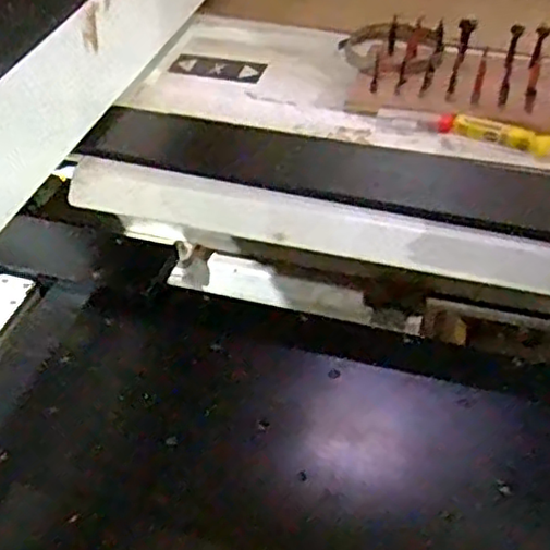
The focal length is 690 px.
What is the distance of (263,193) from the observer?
79.4cm

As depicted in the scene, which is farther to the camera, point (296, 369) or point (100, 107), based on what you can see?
point (100, 107)

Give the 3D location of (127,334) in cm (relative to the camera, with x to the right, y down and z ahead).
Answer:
(-17.4, 7.1, 79.2)

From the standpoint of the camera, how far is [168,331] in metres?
0.796

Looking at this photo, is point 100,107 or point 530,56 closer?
point 100,107

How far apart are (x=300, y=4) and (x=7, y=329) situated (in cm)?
71.0

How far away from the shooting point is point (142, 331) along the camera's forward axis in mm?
793

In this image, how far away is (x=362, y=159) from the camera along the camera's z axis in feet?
2.683

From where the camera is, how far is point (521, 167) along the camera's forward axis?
2.849 feet

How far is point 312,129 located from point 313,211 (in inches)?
7.66

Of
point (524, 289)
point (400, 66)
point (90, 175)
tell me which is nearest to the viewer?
point (524, 289)

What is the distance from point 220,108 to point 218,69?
0.119 m

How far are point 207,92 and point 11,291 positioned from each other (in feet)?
1.280

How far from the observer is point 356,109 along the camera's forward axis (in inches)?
36.75

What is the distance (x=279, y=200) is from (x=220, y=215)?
68 mm

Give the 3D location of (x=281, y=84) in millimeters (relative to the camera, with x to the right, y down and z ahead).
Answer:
(5, -261, 1011)

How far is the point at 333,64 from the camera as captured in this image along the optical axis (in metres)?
1.023

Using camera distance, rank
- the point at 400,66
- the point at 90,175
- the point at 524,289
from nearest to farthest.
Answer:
1. the point at 524,289
2. the point at 90,175
3. the point at 400,66

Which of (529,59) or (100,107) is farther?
(529,59)

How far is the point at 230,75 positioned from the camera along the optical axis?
41.08 inches

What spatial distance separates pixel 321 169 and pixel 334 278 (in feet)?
1.397

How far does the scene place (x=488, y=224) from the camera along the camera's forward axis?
746 mm

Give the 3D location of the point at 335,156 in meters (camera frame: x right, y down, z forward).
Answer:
(0.067, -0.131, 0.820)
